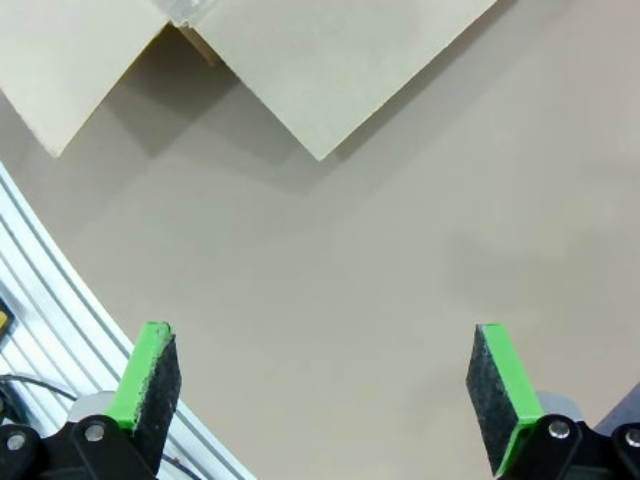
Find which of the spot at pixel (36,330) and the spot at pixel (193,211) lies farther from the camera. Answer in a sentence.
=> The spot at pixel (36,330) is further.
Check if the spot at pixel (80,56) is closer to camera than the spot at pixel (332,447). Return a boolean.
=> true
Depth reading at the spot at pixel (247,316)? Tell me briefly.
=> Roughly 39.9 cm.
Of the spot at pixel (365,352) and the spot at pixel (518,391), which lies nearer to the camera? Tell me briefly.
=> The spot at pixel (518,391), by the look of it.
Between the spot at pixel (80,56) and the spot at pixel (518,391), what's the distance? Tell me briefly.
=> approx 31.7 cm
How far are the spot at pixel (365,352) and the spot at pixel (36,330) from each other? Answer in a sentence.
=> They're about 41.7 cm apart.
